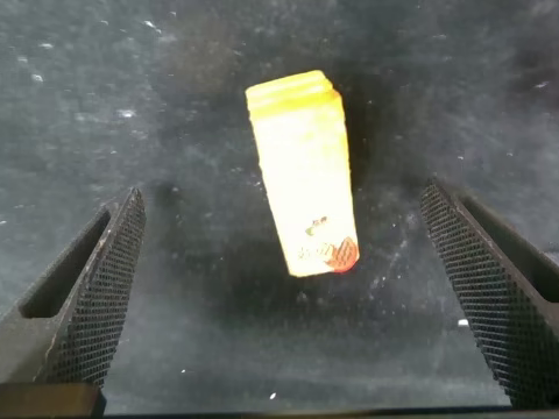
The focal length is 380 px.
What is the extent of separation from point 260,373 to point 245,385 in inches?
0.52

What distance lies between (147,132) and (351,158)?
79 millimetres

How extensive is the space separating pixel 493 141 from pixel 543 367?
10.3cm

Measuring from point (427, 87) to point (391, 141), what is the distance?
0.074ft

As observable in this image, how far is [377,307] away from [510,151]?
0.090m

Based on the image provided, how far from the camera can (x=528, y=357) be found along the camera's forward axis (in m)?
0.077

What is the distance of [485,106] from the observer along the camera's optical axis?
144mm

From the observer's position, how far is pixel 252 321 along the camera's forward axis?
0.607ft

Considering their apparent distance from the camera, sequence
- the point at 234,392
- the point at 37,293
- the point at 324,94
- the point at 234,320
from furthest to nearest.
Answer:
the point at 234,392 > the point at 234,320 > the point at 324,94 > the point at 37,293

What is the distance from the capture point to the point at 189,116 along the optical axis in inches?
5.29

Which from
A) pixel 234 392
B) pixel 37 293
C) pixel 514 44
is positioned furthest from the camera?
pixel 234 392

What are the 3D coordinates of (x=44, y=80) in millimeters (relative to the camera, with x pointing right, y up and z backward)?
(-80, 44, -122)

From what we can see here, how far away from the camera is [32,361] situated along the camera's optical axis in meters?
0.060

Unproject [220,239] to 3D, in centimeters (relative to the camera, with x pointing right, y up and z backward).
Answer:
(-2.6, -1.3, -16.3)

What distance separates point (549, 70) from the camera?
0.138 m

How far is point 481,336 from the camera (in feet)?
0.303

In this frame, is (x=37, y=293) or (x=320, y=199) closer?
(x=37, y=293)

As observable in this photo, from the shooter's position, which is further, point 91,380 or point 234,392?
point 234,392

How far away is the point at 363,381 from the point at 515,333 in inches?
6.04

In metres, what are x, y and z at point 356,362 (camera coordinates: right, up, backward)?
(0.041, -0.082, -0.205)

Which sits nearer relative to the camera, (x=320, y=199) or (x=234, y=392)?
(x=320, y=199)

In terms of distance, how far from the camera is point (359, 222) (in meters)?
0.169

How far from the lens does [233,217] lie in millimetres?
158
